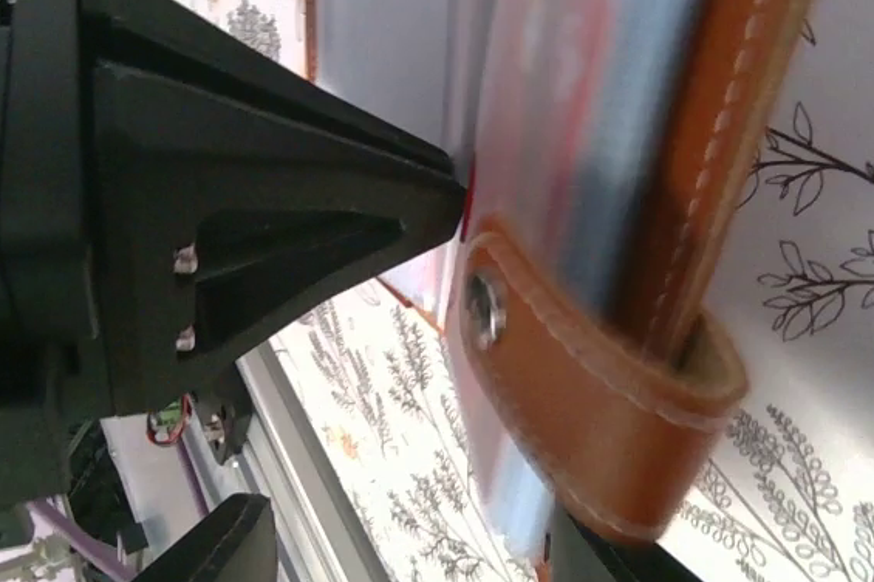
Prompt: Judging by the picture, is the card holder seen at (611, 392) right of the gripper or left of it?
Response: right

Prompt: Assuming the fingertips can cover 7 centimetres in a straight line, is the metal snap too far for them to reach? Write 1 for yes and 0 for no.
Response: 0

